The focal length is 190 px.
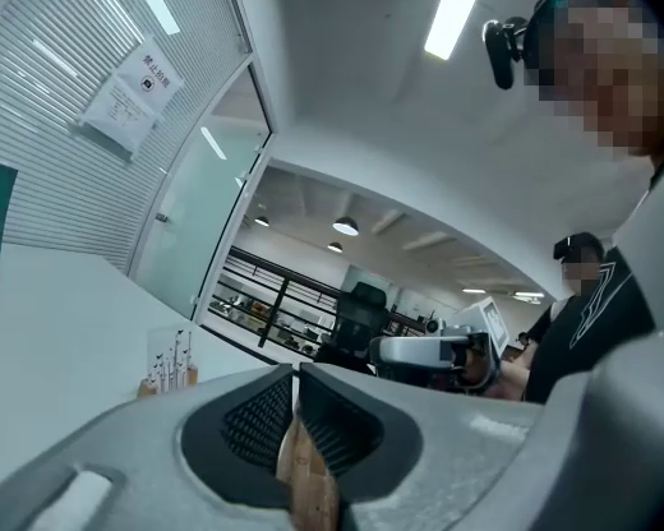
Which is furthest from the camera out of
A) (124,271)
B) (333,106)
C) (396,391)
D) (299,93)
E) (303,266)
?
(303,266)

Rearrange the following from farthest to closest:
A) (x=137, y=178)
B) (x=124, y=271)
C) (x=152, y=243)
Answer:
(x=152, y=243) > (x=124, y=271) > (x=137, y=178)

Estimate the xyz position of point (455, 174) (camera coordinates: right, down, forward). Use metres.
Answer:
(1.609, -1.160, 2.208)

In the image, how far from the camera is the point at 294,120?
207.5 cm

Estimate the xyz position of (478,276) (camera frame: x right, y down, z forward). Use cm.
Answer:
(390.3, 26.7, 464.3)

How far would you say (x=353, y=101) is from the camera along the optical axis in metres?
2.16

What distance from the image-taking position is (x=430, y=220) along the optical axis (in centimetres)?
216.7

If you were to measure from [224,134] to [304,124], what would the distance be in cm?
109.6

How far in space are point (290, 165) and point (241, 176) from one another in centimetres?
59.1

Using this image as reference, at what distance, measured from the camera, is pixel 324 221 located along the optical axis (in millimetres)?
4767

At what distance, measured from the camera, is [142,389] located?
0.17 metres

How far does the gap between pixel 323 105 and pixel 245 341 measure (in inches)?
122.45

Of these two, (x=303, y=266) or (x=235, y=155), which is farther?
(x=303, y=266)

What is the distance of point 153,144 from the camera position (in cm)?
64.1

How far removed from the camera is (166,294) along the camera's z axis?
5.154 feet

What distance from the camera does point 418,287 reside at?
193.75 inches

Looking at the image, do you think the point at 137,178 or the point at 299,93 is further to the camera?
the point at 299,93

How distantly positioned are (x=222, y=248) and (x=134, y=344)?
1.66 m

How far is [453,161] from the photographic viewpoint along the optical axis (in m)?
2.22

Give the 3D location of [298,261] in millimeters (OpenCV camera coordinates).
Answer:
(-852, -116, 4815)

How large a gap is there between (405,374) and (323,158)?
2.32 meters

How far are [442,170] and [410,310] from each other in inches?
147.69
